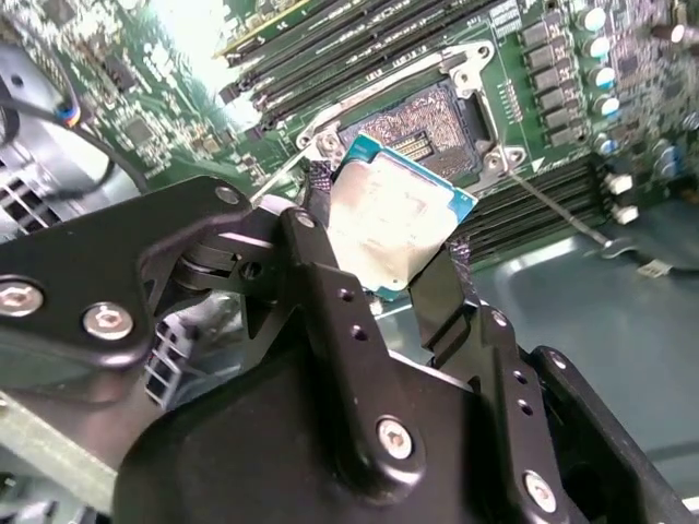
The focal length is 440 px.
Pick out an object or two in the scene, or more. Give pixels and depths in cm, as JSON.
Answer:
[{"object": "green motherboard", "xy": [165, 121], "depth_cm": 21.9}, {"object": "thin metal lever", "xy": [557, 206], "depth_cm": 23.8}]

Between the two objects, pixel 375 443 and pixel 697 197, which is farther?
pixel 697 197

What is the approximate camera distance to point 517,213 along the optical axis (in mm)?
242

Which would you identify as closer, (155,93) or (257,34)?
(257,34)

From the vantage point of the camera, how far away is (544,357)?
0.112 metres

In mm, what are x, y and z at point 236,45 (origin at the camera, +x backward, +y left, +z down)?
(-194, 50, -97)

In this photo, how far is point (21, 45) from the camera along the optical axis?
20.0 centimetres

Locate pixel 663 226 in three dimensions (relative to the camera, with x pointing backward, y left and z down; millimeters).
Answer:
(-226, -167, -18)

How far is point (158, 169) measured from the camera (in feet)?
0.769

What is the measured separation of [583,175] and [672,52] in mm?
63

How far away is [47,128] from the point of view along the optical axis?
0.774 feet

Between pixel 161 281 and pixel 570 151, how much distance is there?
212 millimetres

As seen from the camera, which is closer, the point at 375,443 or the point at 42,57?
the point at 375,443

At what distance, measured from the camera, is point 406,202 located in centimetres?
13.9

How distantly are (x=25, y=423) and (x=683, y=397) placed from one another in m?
0.206

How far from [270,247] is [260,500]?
0.061 meters

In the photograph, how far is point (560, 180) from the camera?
0.230m

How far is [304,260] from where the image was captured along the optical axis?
94 mm
